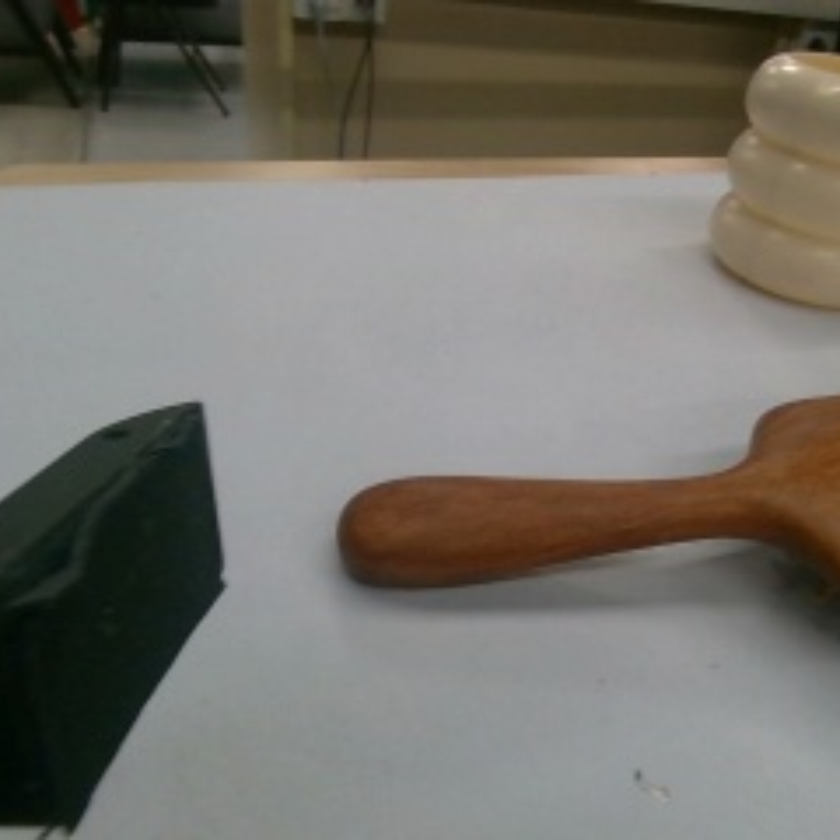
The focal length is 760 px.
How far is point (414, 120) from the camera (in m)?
1.585
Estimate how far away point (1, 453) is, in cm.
21.1
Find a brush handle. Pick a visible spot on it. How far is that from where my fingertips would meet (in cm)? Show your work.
Where the fingertips would meet: pixel (565, 434), depth ≈ 11.2 cm
Brush handle: pixel (432, 533), depth ≈ 18.4 cm
Ahead = object depth - fingertip depth = 18.4 - 11.2 = 7.2 cm
Right of the fingertips ≈ -2.6 cm
Down from the fingertips ≈ 2.5 cm
Total distance = √(ahead² + right² + down²) = √(7.2² + (-2.6)² + 2.5²) = 8.1 cm
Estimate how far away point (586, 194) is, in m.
0.468
